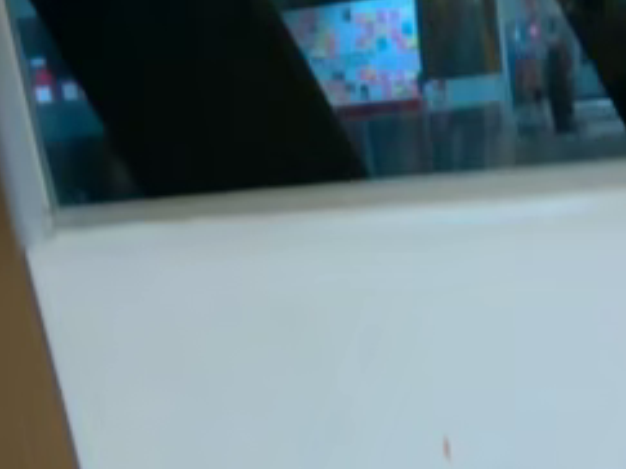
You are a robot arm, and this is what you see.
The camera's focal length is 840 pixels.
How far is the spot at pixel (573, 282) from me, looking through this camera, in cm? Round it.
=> approximately 59 cm
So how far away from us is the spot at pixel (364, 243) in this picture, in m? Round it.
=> approximately 0.65 m
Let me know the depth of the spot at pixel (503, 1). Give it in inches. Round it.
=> approximately 23 in
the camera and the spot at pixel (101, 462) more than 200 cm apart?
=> no
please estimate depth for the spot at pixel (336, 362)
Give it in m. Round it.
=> approximately 0.68 m
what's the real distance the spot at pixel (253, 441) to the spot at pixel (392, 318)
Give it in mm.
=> approximately 174 mm
